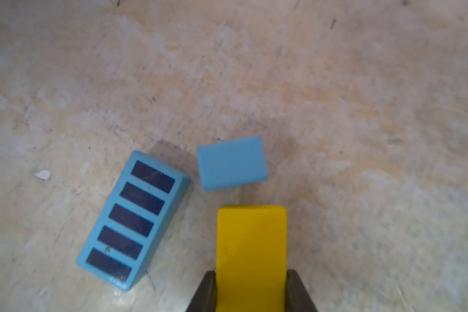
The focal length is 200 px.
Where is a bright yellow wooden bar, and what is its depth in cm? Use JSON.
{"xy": [251, 227], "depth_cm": 8.4}
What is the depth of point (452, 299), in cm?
11.3
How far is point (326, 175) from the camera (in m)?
0.115
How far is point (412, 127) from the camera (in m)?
0.119
